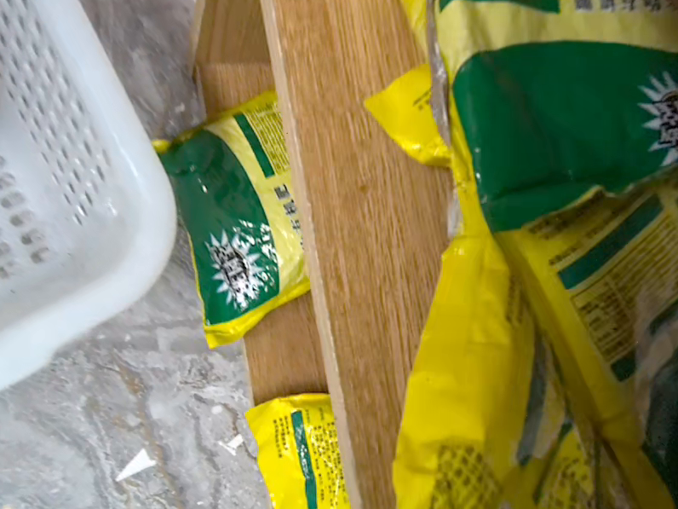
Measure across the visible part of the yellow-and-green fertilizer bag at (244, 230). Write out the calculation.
Actual span ≈ 10.1 cm
Edge pixels: (215, 117), (266, 314)
Span in pixels = √((266 - 215)² + (314 - 117)²) = 203 px
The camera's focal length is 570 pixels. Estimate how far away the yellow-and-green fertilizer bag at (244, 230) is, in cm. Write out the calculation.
Depth = focal length × actual span / span in pixels = 570 × 10.1 / 203 = 28.4 cm
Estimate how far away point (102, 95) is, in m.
0.208
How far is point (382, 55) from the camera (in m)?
0.187
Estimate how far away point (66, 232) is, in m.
0.293
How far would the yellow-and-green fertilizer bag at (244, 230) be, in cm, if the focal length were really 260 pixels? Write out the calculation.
Depth = focal length × actual span / span in pixels = 260 × 10.1 / 203 = 12.9 cm
